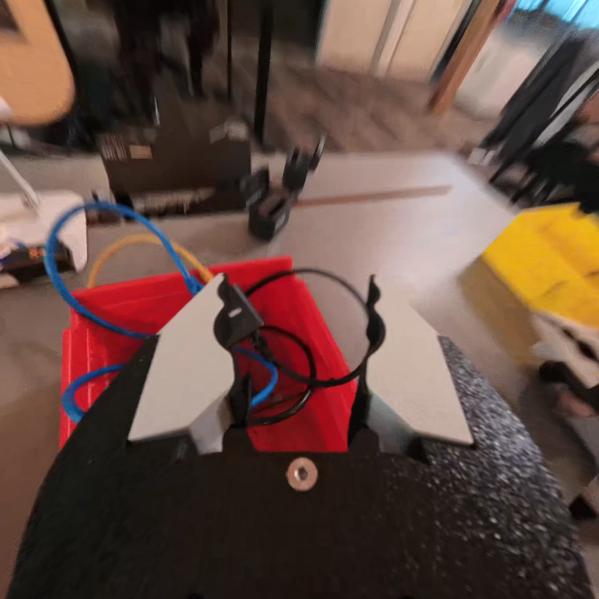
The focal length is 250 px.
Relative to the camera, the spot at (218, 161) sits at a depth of 48.6 cm.
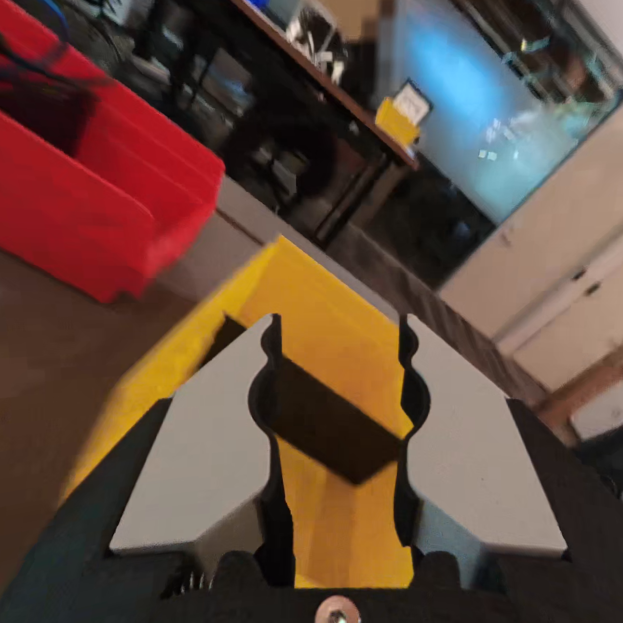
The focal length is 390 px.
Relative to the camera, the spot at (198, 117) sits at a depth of 344.8 cm.
